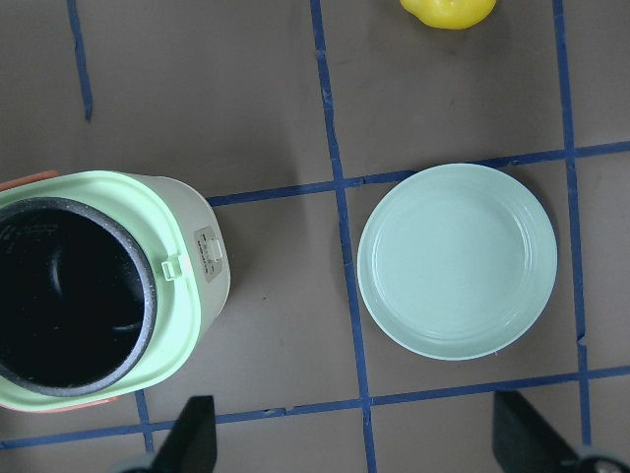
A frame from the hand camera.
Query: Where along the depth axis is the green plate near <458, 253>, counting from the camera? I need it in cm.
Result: 47.4
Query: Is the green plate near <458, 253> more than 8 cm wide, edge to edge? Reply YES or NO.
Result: YES
